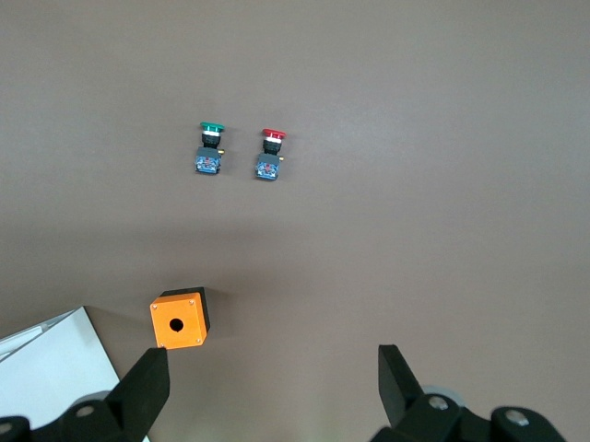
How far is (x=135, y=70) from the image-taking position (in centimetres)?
56.4

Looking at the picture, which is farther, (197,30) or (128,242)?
(128,242)

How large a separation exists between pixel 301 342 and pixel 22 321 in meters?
0.490

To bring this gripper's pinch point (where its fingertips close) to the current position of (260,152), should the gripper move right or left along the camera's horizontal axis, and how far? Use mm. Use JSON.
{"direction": "left", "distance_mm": 50}

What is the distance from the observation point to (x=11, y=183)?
1.915ft

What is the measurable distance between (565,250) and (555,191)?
0.360 ft

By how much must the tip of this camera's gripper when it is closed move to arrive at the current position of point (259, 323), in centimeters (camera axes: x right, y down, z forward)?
(-5.6, 12.1, 47.1)

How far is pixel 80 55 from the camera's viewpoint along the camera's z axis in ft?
1.831

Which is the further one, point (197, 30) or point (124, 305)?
point (124, 305)

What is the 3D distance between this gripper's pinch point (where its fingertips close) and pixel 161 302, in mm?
452

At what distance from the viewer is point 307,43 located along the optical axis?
1.858 feet

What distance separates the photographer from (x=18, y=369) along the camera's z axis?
444 millimetres

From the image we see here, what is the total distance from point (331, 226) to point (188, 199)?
0.245 meters

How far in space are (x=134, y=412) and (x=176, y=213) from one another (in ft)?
1.675

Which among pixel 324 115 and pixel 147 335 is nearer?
pixel 324 115

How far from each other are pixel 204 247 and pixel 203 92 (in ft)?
0.837

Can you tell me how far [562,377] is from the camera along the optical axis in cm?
67.1

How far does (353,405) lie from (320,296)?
227 millimetres

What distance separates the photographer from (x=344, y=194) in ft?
1.986

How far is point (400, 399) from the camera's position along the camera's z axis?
11.5 centimetres

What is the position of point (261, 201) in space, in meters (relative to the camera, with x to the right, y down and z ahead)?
(-0.060, -0.036, 0.603)

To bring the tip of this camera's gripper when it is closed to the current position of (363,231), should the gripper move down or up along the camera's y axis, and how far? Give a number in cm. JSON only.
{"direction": "up", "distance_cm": 4.4}

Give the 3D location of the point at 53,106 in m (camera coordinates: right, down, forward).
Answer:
(-0.391, -0.187, 0.568)

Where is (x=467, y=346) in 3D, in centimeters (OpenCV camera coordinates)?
(31.6, 23.0, 65.5)

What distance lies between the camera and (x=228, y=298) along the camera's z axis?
2.053 ft
